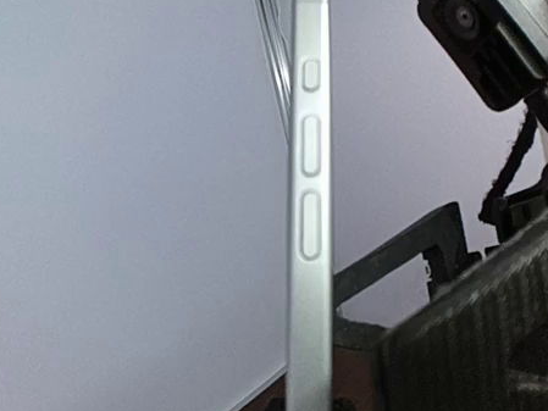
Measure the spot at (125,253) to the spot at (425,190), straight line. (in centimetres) Approximately 57 cm.
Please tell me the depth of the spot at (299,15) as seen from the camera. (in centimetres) Around 7 cm.
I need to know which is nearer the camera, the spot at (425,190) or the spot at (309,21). The spot at (309,21), by the look of it.
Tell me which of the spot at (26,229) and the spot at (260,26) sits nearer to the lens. The spot at (26,229), I think.
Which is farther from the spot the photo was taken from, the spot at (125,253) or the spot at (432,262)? The spot at (125,253) is the farther one.
